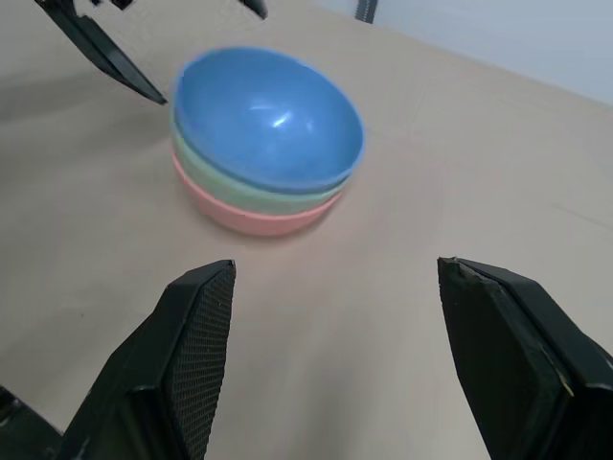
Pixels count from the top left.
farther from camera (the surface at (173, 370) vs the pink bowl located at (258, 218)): pink bowl located at (258, 218)
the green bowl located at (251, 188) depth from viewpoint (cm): 25
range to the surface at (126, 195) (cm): 30
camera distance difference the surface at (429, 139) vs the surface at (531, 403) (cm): 38
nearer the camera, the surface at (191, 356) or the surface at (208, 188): surface at (191, 356)
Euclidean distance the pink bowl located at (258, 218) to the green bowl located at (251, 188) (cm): 3
